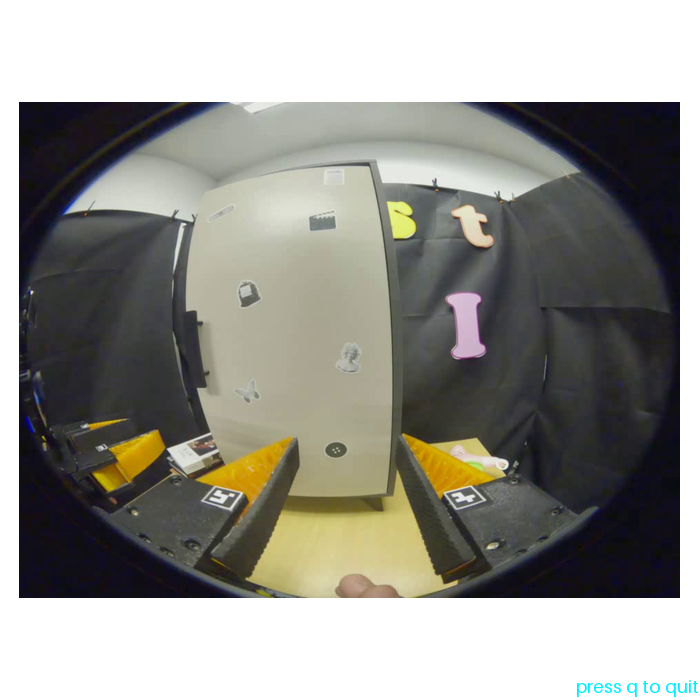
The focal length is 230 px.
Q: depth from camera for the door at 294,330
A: ~314 mm.
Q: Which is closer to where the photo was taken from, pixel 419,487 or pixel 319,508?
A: Pixel 419,487.
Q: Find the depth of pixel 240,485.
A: ~84 mm.
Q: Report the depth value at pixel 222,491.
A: ~68 mm.
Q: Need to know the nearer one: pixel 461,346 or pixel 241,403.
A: Pixel 241,403.
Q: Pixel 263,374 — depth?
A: ~318 mm.
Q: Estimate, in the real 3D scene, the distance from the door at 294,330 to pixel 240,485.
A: ~258 mm.
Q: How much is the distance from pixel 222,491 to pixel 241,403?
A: ~279 mm.
